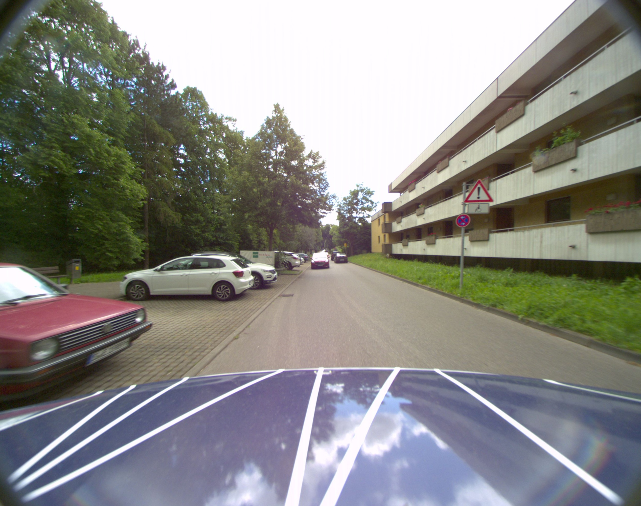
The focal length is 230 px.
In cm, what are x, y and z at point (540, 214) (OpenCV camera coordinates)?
(1048, -198, 1076)

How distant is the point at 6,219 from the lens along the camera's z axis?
14614 millimetres

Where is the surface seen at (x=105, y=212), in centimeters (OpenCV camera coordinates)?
(-1561, -312, 1622)

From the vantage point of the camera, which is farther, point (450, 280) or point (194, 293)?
point (450, 280)

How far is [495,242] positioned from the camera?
11.7 metres

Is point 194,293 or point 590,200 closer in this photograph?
point 194,293

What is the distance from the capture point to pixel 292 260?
19606mm

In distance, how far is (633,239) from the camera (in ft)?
21.3

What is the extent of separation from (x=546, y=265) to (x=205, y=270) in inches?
584

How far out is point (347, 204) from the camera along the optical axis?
142 ft

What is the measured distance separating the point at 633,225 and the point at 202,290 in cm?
1276

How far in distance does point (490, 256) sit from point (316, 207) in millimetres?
10681

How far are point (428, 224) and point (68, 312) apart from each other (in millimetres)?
24026

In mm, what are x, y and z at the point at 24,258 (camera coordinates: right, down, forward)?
(-18495, 163, 14022)

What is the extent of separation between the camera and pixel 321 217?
57.8 ft

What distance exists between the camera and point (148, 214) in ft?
65.0

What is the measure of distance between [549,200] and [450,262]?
354 inches

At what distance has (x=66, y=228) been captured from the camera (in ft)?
52.6

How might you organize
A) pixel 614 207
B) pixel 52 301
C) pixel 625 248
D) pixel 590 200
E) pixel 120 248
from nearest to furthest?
pixel 52 301, pixel 625 248, pixel 614 207, pixel 590 200, pixel 120 248

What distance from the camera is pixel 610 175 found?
6.97 metres

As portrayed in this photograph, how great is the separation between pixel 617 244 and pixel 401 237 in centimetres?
2365

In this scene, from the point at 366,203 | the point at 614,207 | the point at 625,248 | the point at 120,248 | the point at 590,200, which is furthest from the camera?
the point at 366,203

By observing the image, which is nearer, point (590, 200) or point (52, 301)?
point (52, 301)
